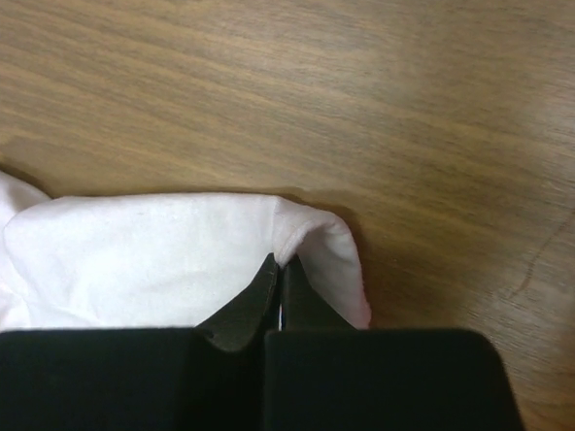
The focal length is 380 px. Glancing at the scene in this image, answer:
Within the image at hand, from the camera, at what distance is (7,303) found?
9.41 inches

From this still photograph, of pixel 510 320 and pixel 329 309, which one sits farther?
pixel 510 320

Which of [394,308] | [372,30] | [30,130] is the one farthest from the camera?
[30,130]

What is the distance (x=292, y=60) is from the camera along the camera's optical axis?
0.128 metres

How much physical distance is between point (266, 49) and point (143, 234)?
100 mm

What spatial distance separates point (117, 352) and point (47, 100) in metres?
0.197

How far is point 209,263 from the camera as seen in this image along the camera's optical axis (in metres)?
0.170

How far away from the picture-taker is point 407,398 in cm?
3.0

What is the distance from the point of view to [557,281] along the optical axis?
0.373 feet

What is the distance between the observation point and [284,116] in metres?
0.136

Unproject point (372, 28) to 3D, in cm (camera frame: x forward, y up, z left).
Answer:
(11.4, 5.7, -2.6)

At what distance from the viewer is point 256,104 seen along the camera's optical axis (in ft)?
0.457

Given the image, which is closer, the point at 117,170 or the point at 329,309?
the point at 329,309

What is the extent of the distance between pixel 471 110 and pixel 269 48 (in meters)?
0.069

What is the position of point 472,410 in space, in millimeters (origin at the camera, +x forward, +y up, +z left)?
(29, -15, -14)

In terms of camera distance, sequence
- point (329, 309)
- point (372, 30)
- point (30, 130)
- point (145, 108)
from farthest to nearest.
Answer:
point (30, 130) → point (145, 108) → point (372, 30) → point (329, 309)

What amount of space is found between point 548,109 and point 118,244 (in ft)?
0.592

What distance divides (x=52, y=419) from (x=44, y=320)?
0.241m

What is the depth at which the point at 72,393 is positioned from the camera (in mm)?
31

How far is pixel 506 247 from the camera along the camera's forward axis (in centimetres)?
11.7

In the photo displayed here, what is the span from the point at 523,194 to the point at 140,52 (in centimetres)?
14.9

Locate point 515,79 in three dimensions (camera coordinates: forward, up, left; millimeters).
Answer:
(102, 38, -63)

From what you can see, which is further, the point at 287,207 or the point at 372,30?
the point at 287,207
